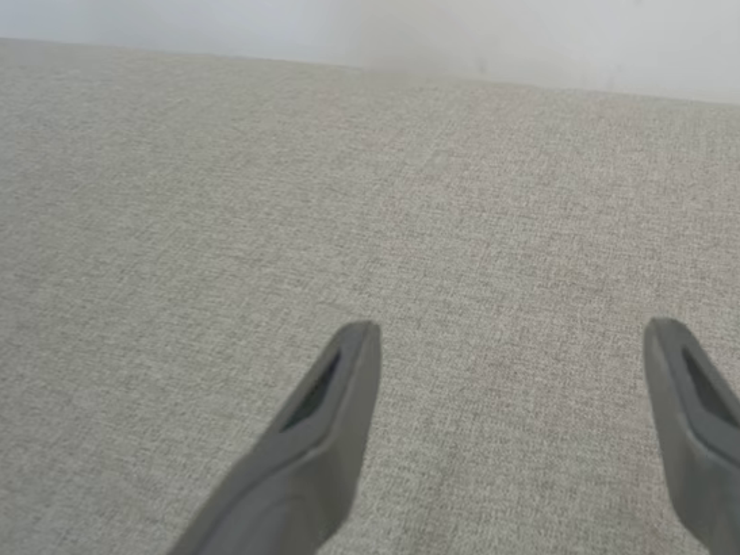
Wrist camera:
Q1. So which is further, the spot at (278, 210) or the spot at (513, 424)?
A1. The spot at (278, 210).

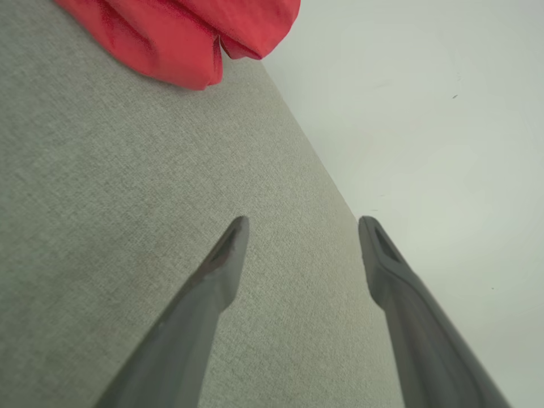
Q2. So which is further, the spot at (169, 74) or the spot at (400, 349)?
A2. The spot at (169, 74).

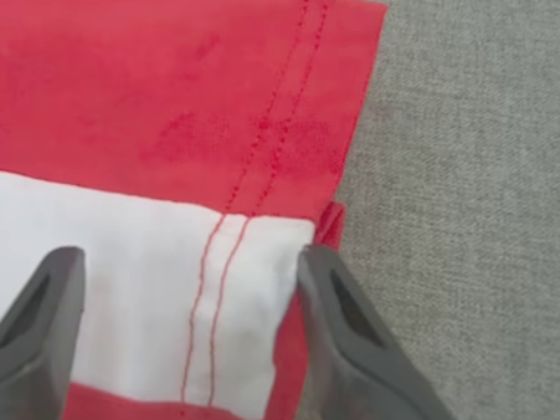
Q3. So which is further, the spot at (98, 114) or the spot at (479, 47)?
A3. The spot at (479, 47).

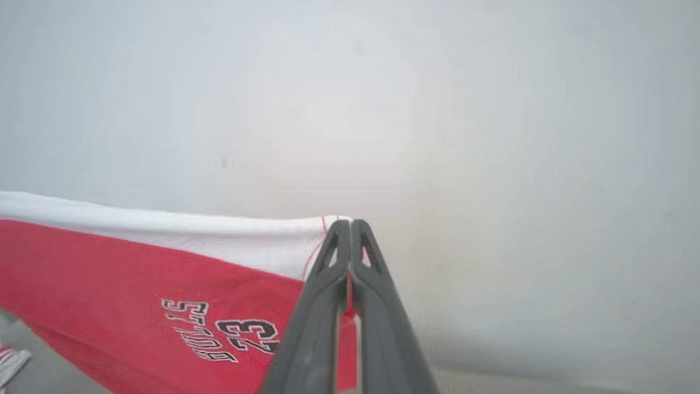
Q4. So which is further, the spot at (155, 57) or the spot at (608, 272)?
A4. The spot at (155, 57).

